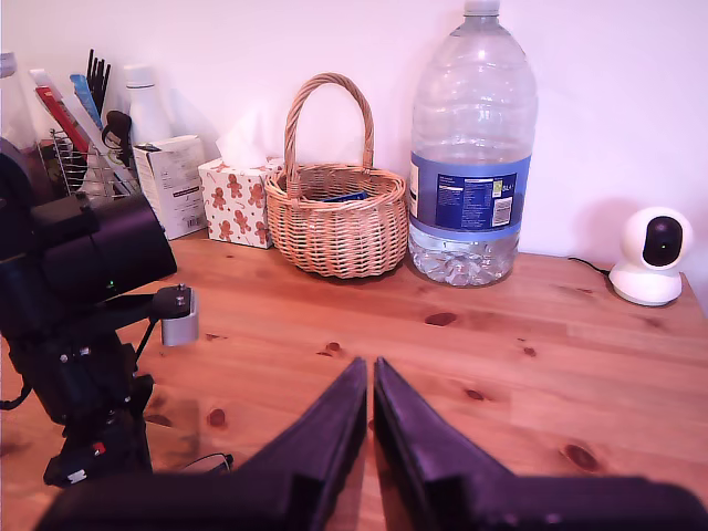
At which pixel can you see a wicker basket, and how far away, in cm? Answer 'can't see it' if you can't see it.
(336, 216), 64 cm

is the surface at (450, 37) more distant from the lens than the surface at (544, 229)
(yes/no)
no

